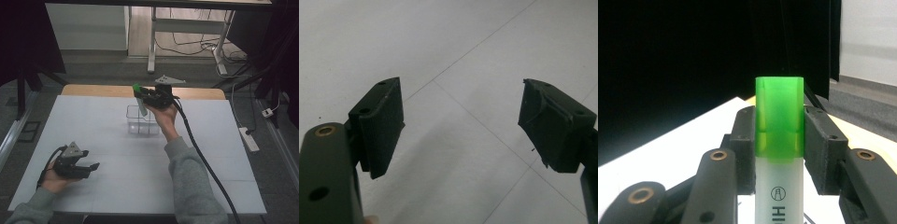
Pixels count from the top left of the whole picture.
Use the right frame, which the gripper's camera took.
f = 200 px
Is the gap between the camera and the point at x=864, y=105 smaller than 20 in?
No.
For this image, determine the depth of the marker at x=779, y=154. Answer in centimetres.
9.4 cm.
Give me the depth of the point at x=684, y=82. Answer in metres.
1.000 m.
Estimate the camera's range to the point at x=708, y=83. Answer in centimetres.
107.7 cm.
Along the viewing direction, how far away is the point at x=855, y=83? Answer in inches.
64.4 in.
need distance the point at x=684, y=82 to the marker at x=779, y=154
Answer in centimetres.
97.4 cm.
